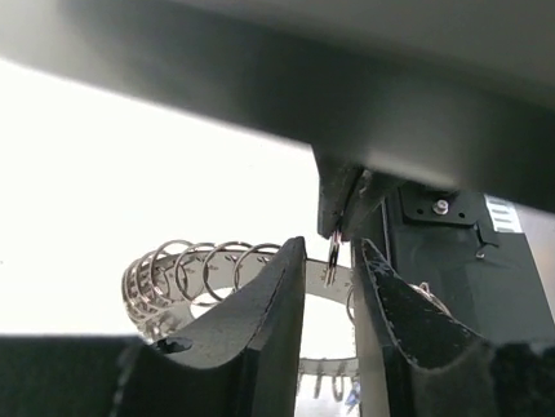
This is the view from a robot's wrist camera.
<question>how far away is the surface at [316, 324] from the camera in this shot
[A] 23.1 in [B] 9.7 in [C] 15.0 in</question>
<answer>C</answer>
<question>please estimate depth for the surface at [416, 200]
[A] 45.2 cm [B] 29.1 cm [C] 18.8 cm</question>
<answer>A</answer>
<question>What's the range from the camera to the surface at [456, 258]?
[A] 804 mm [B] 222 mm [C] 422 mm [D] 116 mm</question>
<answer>C</answer>
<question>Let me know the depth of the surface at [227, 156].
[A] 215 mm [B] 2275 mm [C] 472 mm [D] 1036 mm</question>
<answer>C</answer>
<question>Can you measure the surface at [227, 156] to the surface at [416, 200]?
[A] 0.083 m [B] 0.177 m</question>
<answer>B</answer>
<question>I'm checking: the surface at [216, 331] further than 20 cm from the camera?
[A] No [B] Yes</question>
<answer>A</answer>
